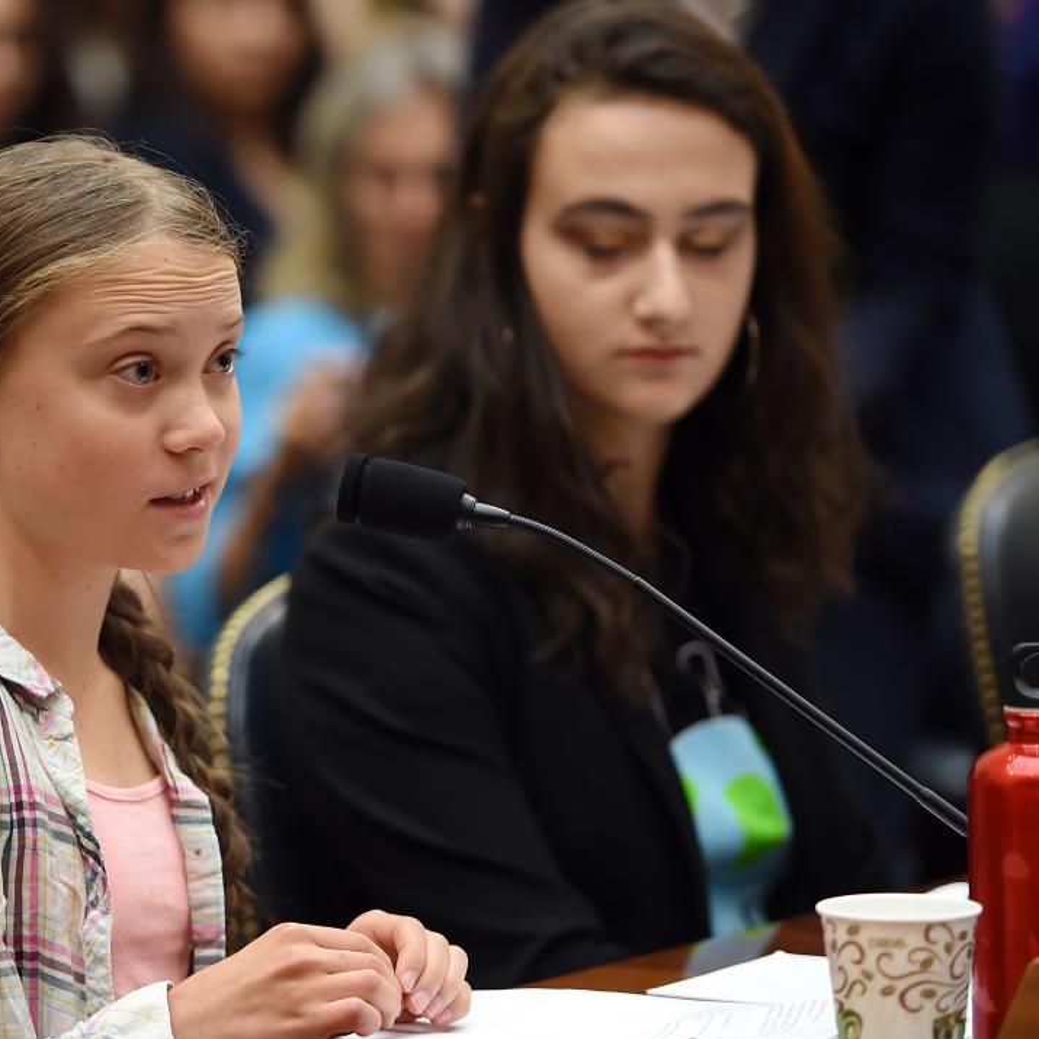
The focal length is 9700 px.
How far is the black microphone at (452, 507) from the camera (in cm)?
503.6
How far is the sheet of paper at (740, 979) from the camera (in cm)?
508.1
